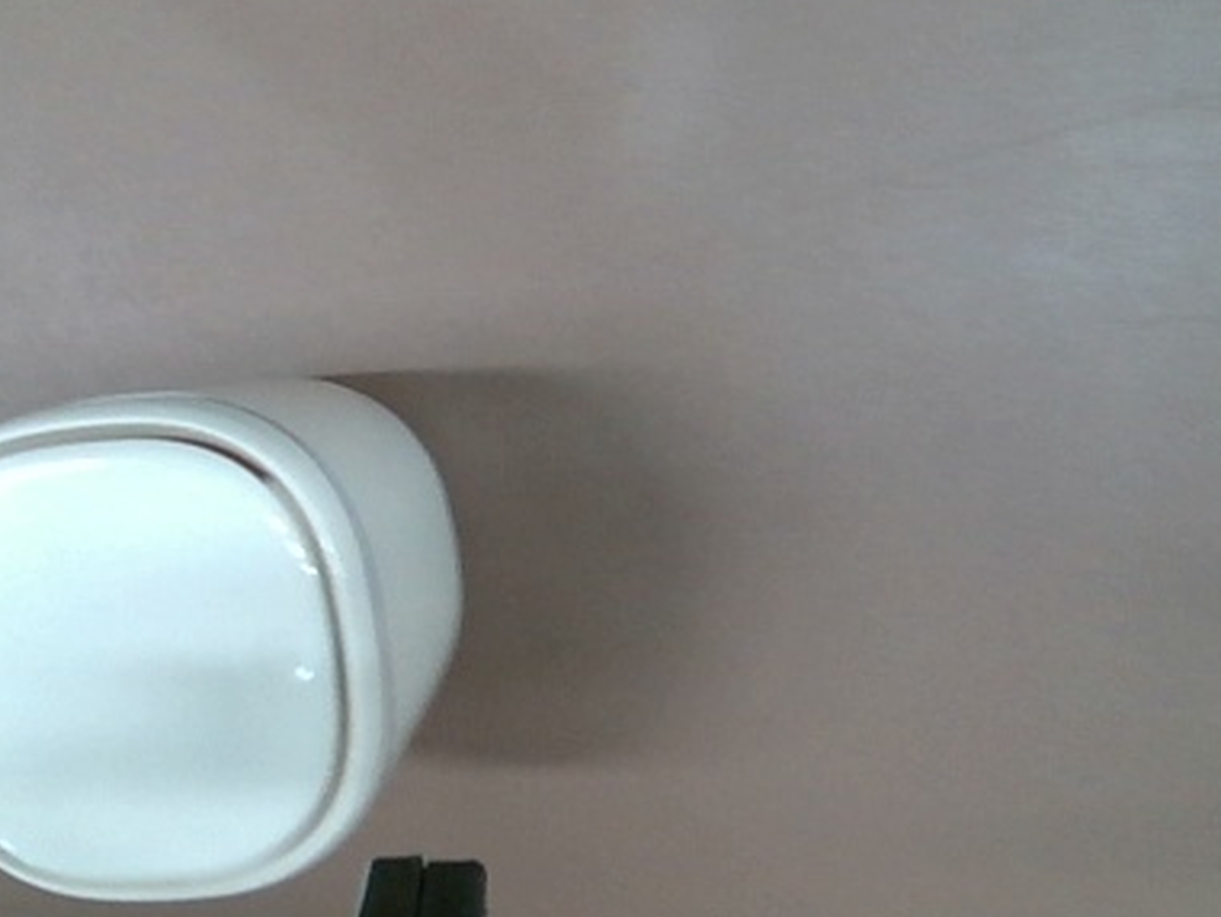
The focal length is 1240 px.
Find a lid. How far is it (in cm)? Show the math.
Position in the image: (110, 607)
Edges: (87, 431), (166, 895)
Size in the image = √((166 − 87)² + (895 − 431)²) = 471 px
True size ≈ 12.5 cm
Distance from the camera = focal length × true size / size in the image = 1240 × 12.5 / 471 = 32.9 cm
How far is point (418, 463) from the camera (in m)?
0.408
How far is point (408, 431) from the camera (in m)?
0.424
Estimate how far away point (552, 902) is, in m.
0.454
